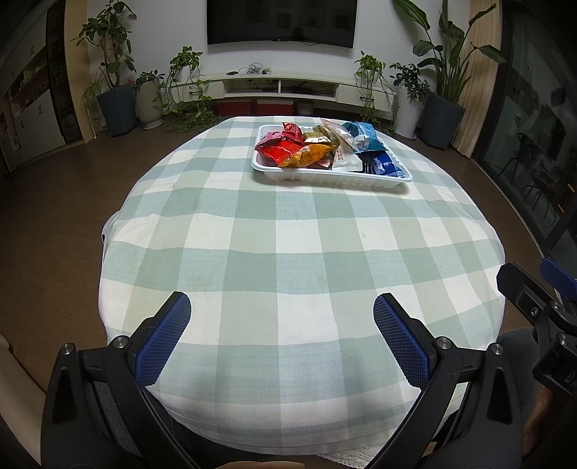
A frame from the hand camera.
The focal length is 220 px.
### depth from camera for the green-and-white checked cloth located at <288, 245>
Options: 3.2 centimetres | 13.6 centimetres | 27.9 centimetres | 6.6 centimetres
27.9 centimetres

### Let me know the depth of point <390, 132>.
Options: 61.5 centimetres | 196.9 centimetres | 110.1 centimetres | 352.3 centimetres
196.9 centimetres

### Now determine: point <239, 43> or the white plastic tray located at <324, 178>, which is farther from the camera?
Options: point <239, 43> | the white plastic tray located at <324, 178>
point <239, 43>

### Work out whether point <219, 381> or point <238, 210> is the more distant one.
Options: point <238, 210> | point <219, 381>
point <238, 210>

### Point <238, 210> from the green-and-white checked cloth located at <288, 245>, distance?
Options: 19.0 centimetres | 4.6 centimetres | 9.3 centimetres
9.3 centimetres

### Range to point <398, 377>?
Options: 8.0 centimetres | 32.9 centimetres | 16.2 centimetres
16.2 centimetres

